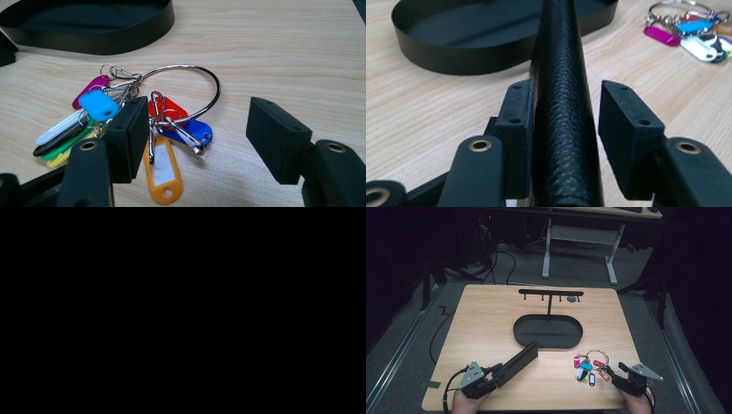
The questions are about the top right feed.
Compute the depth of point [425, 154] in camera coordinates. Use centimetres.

That's 18.4 cm.

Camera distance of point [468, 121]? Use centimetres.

Point [468, 121] sits about 21.1 cm away.

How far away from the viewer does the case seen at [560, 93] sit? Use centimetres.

Close to 10.6 cm.

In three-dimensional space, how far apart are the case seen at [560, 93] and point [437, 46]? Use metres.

Roughly 0.165 m in a straight line.

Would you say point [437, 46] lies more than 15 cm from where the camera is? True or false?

true

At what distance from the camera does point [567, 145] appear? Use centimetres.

Close to 8.5 cm.

